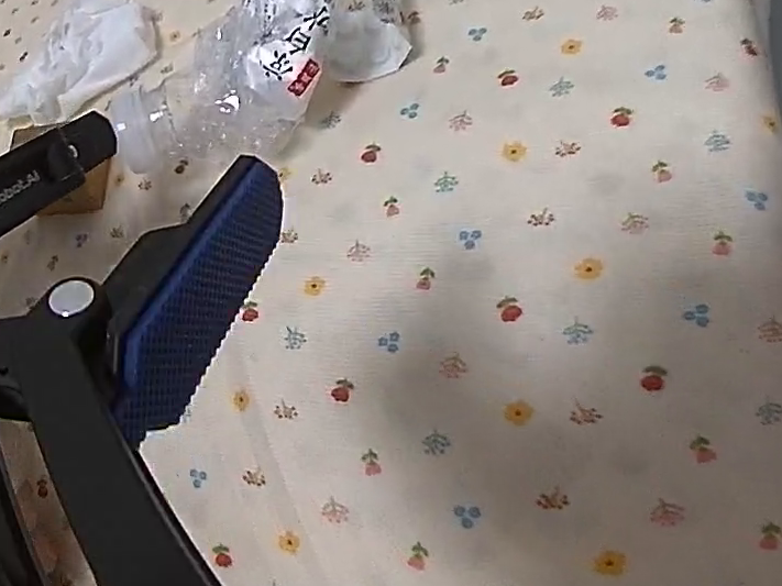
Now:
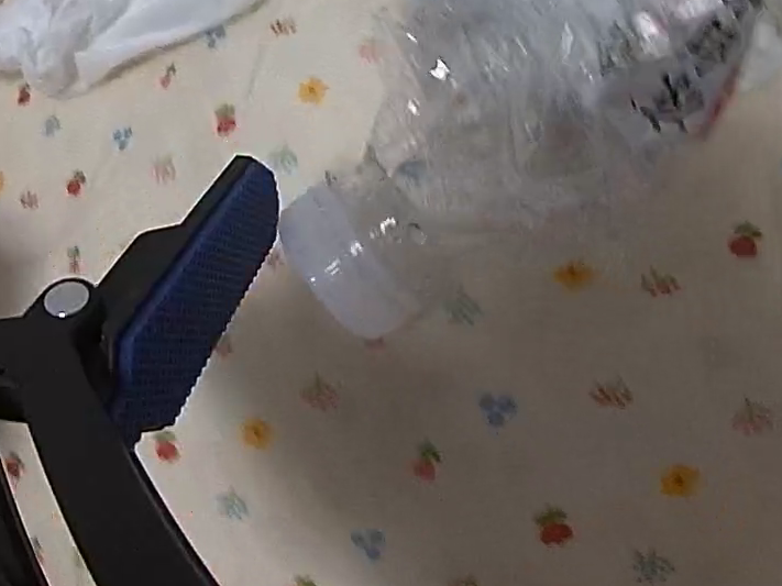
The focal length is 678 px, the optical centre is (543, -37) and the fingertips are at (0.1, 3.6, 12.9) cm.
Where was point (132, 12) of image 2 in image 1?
[90, 72]
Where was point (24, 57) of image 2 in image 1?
[29, 100]
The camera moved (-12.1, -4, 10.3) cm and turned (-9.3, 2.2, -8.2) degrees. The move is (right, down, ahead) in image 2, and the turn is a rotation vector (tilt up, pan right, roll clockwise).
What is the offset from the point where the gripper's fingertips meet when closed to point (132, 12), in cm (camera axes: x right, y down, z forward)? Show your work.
Match in image 1: (90, 72)
Lens distortion: noticeable, but triangulation still works here
With the camera's turn undone = (90, 72) rotated by (9.3, -2.2, 8.2) degrees = (51, -106)
Shift in y = -106 - 12 = -118 px
Pixels from centre = -106 - (-37) = -69 px
Depth = (focal length * move down - pixels from centre * move ahead) / shift = (678 * (-4) - (-69) * 10.3) / (-118) = (-2712 - (-710.7)) / (-118) = -2001.3 / (-118) = 17.0 cm
Right of the camera ≈ -12.0 cm
Down from the camera ≈ 1.4 cm
From the fingertips = (right, down, depth) - fingertips = (-12.0, 1.4, 17.0) - (0.1, 3.6, 12.9) = (-12.1, -2.2, 4.1) cm
Between the fingers? no
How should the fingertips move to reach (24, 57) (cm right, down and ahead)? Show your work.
Match in image 1: (29, 100)
Lens distortion: noticeable, but triangulation still works here
With the camera's turn undone = (29, 100) rotated by (9.3, -2.2, 8.2) degrees = (-14, -87)
Shift in y = -87 - 57 = -144 px
Pixels from centre = -87 - (-37) = -50 px
Depth = (focal length * move down - pixels from centre * move ahead) / shift = (678 * (-4) - (-50) * 10.3) / (-144) = (-2712 - (-515)) / (-144) = -2197 / (-144) = 15.3 cm
Right of the camera ≈ -15.1 cm
Down from the camera ≈ 2.7 cm
From the fingertips = (right, down, depth) - fingertips = (-15.1, 2.7, 15.3) - (0.1, 3.6, 12.9) = (-15.2, -0.9, 2.4) cm
Between the fingers? no
